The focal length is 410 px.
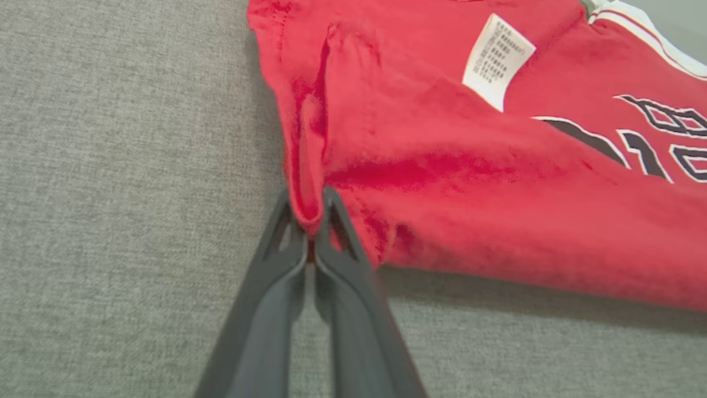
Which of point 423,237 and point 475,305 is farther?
point 475,305

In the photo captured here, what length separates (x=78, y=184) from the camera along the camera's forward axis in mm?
116

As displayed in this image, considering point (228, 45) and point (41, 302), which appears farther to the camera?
point (228, 45)

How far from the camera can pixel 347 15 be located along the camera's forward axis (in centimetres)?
19.5

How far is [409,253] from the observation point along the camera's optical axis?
127mm

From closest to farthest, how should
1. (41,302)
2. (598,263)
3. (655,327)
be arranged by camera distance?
(41,302) → (598,263) → (655,327)

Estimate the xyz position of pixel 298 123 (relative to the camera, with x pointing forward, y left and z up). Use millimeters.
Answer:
(130, 18, 24)

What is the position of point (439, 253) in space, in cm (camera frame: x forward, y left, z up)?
(13.0, -2.6, -1.6)

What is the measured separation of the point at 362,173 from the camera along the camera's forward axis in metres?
0.128

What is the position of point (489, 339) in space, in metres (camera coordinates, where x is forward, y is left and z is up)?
(0.149, -0.046, -0.048)

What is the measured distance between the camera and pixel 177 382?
10.6cm

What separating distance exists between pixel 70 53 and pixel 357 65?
0.109 metres

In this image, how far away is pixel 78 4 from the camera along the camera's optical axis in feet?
0.496

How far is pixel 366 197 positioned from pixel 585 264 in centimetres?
8.3

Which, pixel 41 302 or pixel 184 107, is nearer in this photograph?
pixel 41 302

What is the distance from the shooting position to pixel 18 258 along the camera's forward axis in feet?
0.333

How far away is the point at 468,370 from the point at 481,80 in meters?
0.107

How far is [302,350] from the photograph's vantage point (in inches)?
4.77

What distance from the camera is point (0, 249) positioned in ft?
0.329

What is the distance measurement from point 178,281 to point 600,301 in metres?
0.160

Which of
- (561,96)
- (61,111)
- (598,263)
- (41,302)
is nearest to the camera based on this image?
(41,302)

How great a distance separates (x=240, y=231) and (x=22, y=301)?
64 millimetres

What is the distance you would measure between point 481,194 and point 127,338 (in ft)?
0.399
